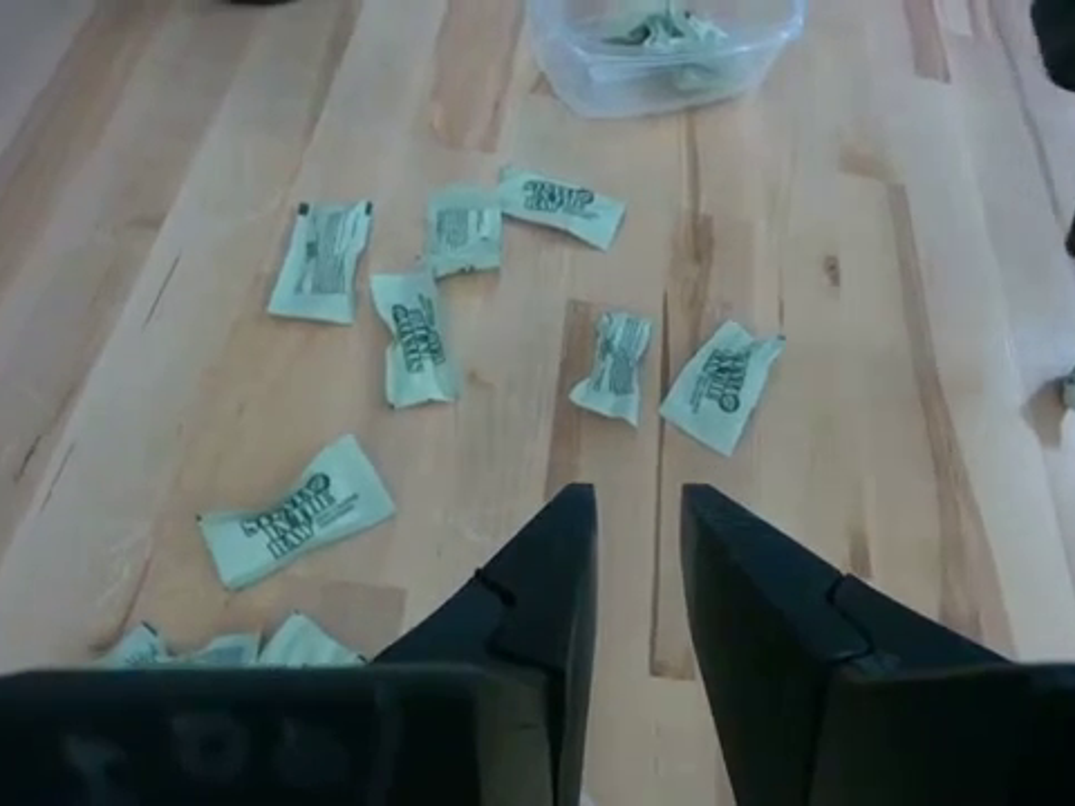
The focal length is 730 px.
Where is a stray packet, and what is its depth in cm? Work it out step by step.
Location: (312, 294)
Endpoints: (288, 252), (354, 265)
Apparent size = √((354 - 288)² + (265 - 252)²) = 67 px
True size ≈ 2.9 cm
Depth = focal length × true size / apparent size = 730 × 2.9 / 67 = 31.6 cm
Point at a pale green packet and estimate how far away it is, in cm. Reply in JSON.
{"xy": [337, 502], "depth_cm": 26.4}
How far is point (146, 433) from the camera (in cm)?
26.6
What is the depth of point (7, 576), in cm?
23.7
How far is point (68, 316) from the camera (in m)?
0.283
